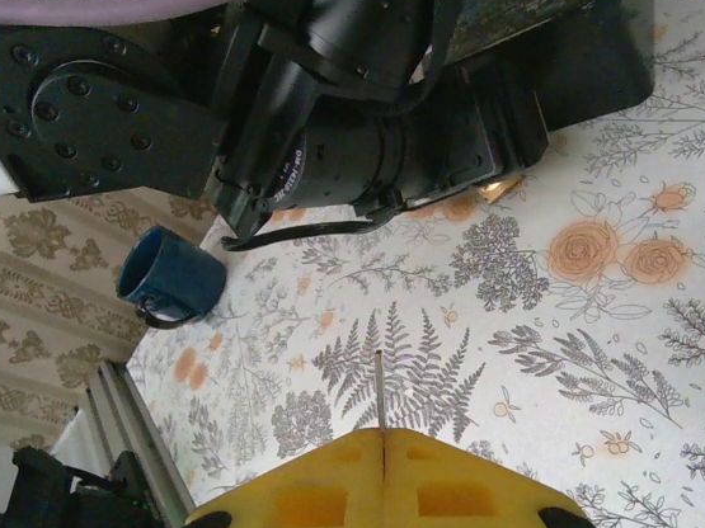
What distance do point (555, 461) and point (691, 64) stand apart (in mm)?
250

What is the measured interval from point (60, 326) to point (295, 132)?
63.3cm

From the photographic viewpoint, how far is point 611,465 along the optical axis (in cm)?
22.5

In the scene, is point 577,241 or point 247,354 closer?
point 577,241

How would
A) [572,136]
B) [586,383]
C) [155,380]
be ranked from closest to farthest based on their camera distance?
[586,383] → [572,136] → [155,380]

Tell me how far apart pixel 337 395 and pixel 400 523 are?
31.6cm

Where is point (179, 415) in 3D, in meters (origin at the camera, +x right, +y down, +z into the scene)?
(-0.176, 0.155, 0.513)

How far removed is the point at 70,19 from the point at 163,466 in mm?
452

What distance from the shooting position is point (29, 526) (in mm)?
370

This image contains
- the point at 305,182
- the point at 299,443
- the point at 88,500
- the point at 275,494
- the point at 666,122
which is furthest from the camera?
the point at 88,500

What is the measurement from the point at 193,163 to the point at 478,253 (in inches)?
8.63

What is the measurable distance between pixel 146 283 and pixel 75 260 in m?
0.23

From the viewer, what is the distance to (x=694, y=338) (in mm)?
225

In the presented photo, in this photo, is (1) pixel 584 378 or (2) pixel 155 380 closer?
(1) pixel 584 378

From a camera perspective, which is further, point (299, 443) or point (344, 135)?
point (299, 443)

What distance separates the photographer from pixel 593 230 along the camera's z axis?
0.29 meters

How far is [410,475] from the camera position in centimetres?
7.2

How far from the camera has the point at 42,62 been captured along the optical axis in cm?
14.7

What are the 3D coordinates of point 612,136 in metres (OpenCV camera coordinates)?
(0.166, -0.081, 0.306)

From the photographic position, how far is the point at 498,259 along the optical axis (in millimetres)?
325

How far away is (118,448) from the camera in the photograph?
22.49 inches

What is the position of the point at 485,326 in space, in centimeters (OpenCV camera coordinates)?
(8.4, 4.0, 30.8)

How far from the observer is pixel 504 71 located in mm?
266
